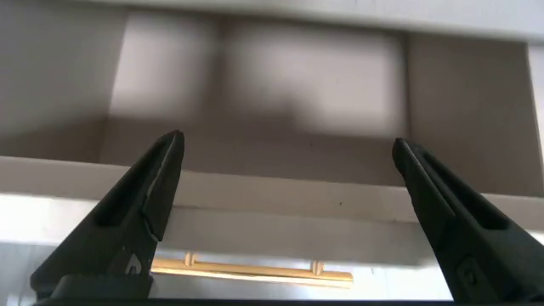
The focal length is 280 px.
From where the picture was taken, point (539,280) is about 66 millimetres away.
